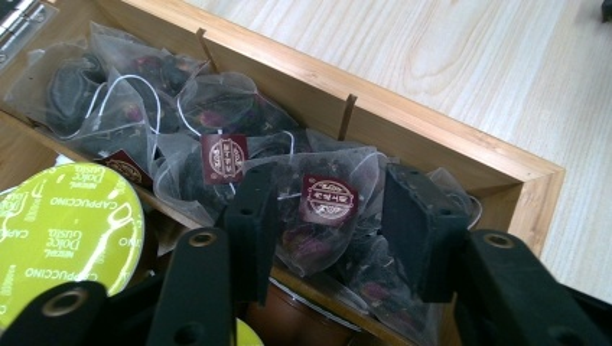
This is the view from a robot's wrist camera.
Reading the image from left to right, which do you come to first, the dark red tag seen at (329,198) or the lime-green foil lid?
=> the lime-green foil lid
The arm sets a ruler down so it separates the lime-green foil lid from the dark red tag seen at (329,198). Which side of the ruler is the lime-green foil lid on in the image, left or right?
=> left
